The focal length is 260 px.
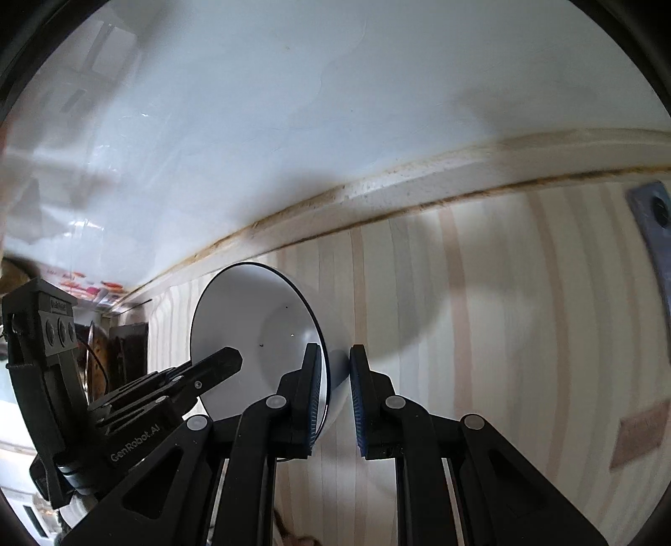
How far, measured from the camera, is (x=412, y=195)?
0.561 ft

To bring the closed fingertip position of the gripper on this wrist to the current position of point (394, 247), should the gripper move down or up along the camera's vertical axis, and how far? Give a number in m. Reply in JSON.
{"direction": "up", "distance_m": 0.066}

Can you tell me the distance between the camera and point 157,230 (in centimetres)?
22.3

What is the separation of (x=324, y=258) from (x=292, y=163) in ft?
0.298

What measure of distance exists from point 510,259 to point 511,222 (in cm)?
2.6

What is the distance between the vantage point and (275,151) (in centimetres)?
14.1

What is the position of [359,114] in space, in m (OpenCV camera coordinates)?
(0.013, -0.090, 0.113)

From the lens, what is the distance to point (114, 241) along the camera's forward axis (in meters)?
0.232

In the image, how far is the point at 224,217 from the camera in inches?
8.54

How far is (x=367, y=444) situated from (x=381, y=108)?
0.471 feet

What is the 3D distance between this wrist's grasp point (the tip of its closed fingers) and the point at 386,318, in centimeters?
6.8

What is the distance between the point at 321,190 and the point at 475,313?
0.139 m

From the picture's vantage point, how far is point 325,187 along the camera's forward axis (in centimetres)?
18.1

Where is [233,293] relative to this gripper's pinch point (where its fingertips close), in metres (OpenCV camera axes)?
(-0.059, -0.032, 0.011)

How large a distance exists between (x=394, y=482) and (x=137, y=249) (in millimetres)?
381

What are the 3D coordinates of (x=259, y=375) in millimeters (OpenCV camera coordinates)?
(-49, 58, 157)

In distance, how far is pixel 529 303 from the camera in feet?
0.429

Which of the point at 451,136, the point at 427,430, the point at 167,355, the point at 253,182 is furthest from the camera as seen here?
the point at 167,355

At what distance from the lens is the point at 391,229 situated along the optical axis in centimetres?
19.2

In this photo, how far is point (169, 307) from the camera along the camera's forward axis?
409mm

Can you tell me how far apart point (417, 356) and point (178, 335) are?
37.7 cm

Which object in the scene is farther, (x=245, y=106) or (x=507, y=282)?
(x=507, y=282)

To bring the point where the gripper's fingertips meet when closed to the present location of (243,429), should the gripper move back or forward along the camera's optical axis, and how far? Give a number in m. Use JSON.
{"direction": "back", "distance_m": 0.070}

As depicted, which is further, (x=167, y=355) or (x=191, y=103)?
(x=167, y=355)

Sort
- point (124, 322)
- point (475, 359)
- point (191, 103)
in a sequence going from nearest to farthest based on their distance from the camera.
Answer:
point (191, 103), point (475, 359), point (124, 322)

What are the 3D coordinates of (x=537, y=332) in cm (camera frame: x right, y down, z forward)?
(12.7, 2.9, 12.5)

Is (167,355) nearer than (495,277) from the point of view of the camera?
No
